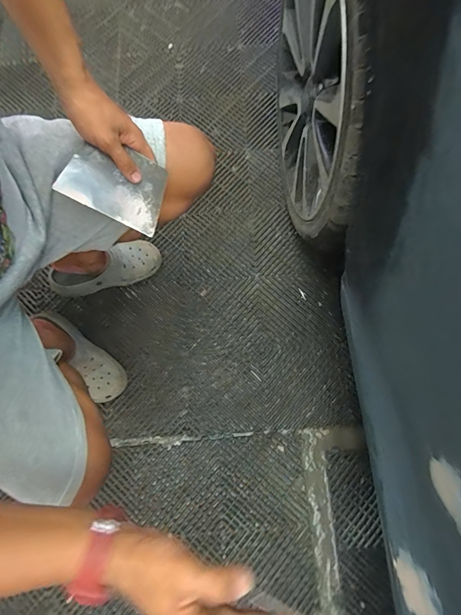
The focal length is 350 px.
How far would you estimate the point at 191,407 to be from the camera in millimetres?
887

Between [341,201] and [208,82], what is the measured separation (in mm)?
817

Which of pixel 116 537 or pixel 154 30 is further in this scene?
pixel 154 30

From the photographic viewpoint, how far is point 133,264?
3.083 ft

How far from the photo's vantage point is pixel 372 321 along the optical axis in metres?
0.43

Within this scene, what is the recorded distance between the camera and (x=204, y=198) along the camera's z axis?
1.03 metres

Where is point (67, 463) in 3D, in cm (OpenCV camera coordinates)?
(-20.6, 19.7, 43.9)

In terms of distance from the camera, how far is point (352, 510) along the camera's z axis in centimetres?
81.7

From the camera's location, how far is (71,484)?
0.43m

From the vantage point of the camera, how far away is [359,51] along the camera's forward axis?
0.45m

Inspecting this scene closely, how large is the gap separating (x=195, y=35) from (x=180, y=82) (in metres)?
0.22

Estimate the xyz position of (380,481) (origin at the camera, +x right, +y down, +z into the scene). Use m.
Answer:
(0.210, 0.245, 0.488)

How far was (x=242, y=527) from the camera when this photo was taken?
2.674 ft

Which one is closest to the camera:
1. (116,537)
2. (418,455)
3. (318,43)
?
(116,537)

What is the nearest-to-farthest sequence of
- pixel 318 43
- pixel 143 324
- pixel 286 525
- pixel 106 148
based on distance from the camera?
1. pixel 106 148
2. pixel 318 43
3. pixel 286 525
4. pixel 143 324

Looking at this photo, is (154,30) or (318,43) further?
(154,30)

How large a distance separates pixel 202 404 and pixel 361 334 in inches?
20.74

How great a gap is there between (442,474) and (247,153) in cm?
98.0

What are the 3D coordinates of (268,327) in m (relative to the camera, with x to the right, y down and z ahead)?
(0.102, 0.053, 0.930)

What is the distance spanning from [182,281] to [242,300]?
0.18 metres

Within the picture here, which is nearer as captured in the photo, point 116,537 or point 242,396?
point 116,537

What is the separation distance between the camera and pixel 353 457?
0.85 metres

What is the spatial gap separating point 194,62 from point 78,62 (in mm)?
899
